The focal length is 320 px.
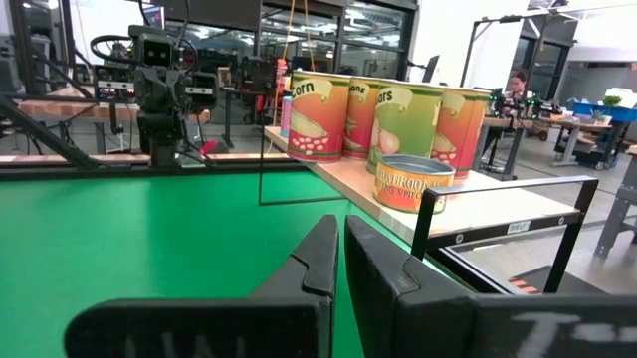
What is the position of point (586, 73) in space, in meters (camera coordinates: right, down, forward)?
(4.018, -1.569, 4.771)

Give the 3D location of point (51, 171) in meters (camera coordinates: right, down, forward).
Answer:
(-0.502, -0.013, 0.608)

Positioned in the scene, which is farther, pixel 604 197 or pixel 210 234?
pixel 604 197

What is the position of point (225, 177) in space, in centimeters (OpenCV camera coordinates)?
(-20.0, -0.2, 71.3)

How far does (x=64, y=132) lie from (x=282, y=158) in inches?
52.90

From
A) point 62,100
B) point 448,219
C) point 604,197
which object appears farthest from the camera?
point 604,197

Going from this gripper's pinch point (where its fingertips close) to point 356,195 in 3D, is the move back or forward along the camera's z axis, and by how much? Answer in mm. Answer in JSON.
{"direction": "forward", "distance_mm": 184}

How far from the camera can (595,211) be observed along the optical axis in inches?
124.54

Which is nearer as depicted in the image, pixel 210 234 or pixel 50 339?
pixel 50 339

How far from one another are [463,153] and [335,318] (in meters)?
0.223

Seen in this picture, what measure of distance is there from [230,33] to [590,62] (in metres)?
5.280

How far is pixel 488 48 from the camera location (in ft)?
12.293

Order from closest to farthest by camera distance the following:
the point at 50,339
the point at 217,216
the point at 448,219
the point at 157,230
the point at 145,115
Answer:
the point at 448,219 → the point at 50,339 → the point at 157,230 → the point at 217,216 → the point at 145,115

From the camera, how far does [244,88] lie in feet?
15.362

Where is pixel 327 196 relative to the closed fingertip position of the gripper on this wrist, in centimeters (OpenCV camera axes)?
(1.3, 1.8, 55.5)

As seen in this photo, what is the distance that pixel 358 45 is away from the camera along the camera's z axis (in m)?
5.096

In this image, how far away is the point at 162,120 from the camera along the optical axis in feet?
2.137

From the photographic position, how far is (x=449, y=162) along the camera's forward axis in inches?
13.77

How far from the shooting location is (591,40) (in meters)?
4.637

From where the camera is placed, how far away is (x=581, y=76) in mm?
4803

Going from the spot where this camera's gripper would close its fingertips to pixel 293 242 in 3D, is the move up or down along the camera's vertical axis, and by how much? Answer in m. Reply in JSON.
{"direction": "down", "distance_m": 0.075}

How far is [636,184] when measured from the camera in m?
2.187

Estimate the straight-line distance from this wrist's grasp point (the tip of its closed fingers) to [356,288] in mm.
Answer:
23

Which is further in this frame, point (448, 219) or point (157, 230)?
point (157, 230)

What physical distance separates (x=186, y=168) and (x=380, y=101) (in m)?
0.514

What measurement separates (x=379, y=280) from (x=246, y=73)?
4.915 meters

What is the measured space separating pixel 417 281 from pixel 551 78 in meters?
6.210
